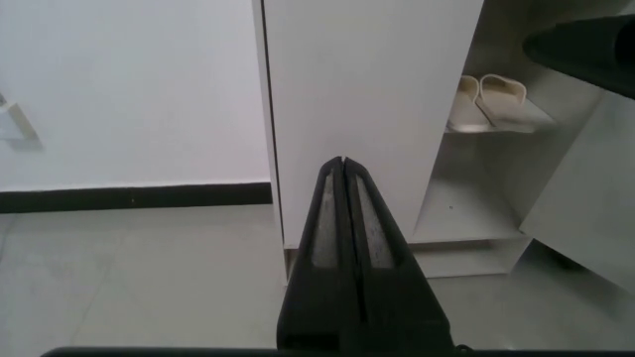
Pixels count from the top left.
### Please compute the straight-line distance between point <382, 101> and point <573, 207>.
A) 41.6 cm
B) 20.1 cm
C) 9.7 cm
D) 86.4 cm
A)

### Please compute the straight-line distance between point <343, 42> and point <573, 288>.
A) 54.6 cm
B) 26.8 cm
C) 77.9 cm
D) 38.2 cm
C)

### Please compute the straight-line distance between point <556, 221> and point <101, 139>.
A) 144.2 cm
B) 97.5 cm
B)

### What's nearer the camera in this picture, point <573, 288> or point <573, 207>?
A) point <573, 207>
B) point <573, 288>
A)

